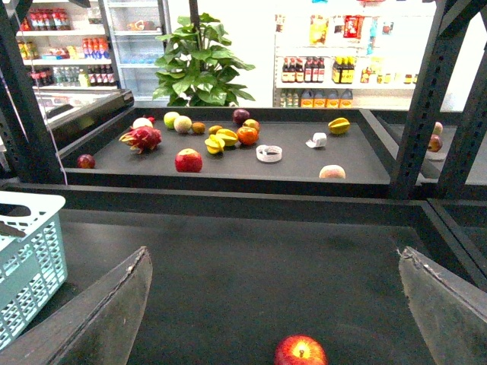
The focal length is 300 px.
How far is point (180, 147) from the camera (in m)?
1.255
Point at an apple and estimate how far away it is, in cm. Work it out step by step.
Pixel: (301, 351)
Opposite edges: (275, 349), (323, 349)
Apparent span = 323 - 275 = 48 px
Physical span ≈ 7.1 cm
Depth = focal length · physical span / apparent span = 300 · 7.1 / 48 = 44.4 cm
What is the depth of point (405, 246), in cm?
71.1
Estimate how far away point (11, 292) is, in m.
0.480
